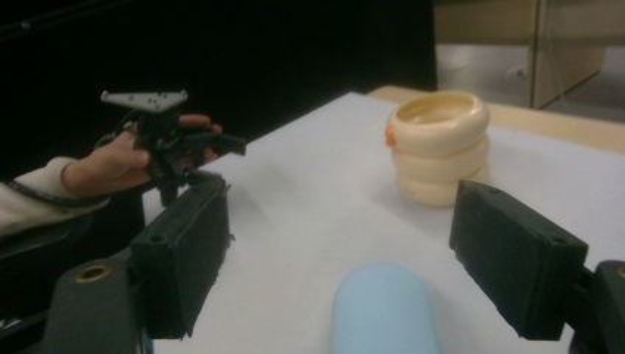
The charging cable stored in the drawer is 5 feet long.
Q: Depth to the spot at (64, 201), please. Answer in centimeters.
A: around 44.6 cm
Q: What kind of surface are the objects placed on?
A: They are on a smooth white tabletop.
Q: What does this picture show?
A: A view between two dark gripper jaws of a white table with a cream ringed container and a rounded light blue object, while a person's hand holds a black device at the left.
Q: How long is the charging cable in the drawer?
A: The charging cable is 5 feet long.
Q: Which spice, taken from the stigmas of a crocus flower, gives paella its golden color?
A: Saffron
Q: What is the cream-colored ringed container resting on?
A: The white tabletop
Q: At what distance from the camera does the spot at (590, 133) appear? Answer in centimeters.
A: around 41.3 cm
Q: Distance of the point located at (382, 309) from camera < 10 cm? (Y/N)
A: N
